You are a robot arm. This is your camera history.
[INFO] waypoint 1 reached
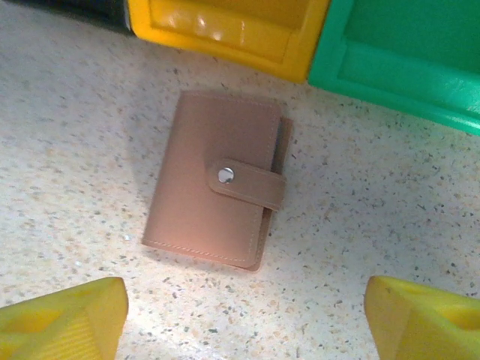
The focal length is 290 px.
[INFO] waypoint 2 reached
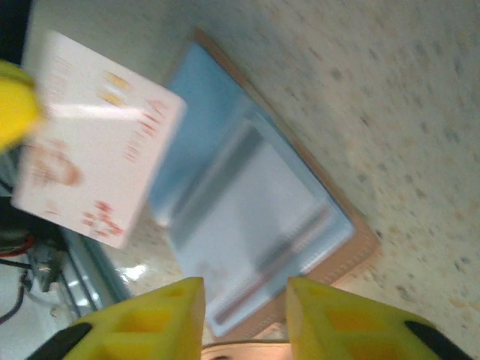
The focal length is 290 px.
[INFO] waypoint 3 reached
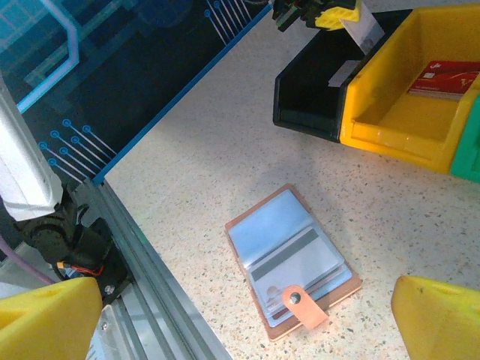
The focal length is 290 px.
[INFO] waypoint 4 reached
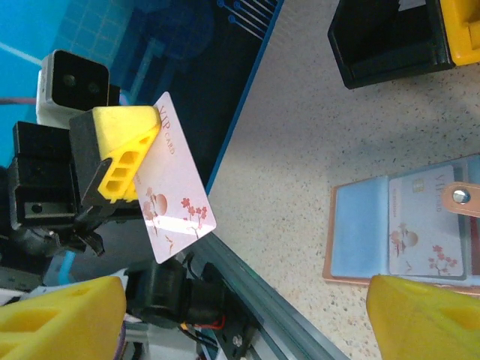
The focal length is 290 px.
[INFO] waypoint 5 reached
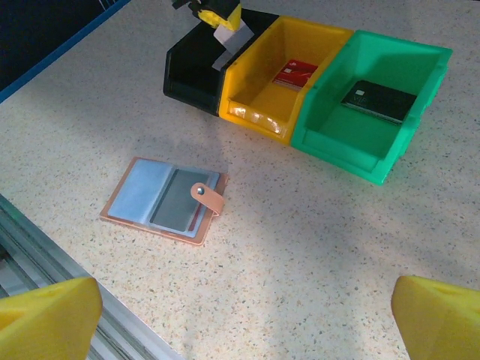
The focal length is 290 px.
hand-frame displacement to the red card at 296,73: Right by 3.4 inches, then up by 0.8 inches, then forward by 17.1 inches.
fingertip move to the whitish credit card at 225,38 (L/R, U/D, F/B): Left by 1.1 inches, then up by 2.9 inches, then forward by 17.4 inches.
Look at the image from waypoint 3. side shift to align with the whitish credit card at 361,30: Right by 6.0 inches.
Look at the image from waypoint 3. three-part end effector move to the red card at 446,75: Right by 9.9 inches, then up by 1.3 inches, then forward by 12.3 inches.
